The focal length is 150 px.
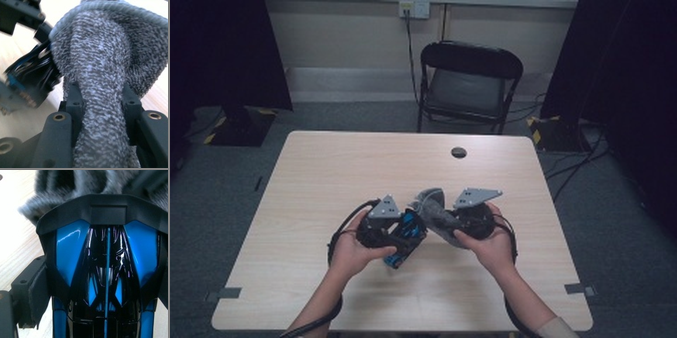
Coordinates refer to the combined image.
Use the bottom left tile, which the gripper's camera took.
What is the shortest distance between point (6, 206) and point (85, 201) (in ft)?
0.84

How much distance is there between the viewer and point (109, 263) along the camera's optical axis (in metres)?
0.07

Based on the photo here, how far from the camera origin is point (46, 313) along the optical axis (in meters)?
0.17

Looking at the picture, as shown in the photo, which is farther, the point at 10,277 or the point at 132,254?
the point at 10,277

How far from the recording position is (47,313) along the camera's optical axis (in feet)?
0.55

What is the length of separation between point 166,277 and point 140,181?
0.06 metres

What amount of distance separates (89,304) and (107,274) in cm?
1.7

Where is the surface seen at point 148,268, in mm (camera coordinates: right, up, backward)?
(32, -7, -74)

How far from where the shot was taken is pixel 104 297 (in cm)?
7.3

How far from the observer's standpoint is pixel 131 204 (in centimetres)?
6.8

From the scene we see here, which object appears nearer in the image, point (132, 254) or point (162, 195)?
point (132, 254)

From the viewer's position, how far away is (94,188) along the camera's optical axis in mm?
95

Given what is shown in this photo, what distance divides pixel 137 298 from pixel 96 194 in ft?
0.17

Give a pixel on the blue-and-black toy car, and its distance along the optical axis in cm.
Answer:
(107, 275), 7.3 cm

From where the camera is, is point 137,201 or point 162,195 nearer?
point 137,201

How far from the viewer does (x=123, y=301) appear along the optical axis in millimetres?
72

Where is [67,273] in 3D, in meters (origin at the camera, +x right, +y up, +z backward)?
(-0.008, -0.010, -0.076)

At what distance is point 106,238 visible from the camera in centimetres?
7.2
